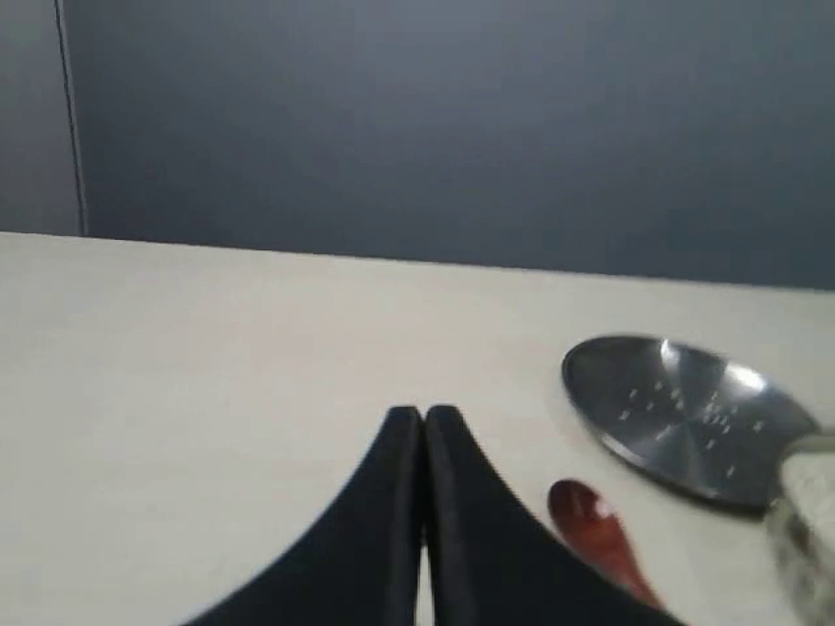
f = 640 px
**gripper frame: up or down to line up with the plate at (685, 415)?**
Down

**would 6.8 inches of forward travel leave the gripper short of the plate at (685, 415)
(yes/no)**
Yes

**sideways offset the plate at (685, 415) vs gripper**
Right 211 millimeters

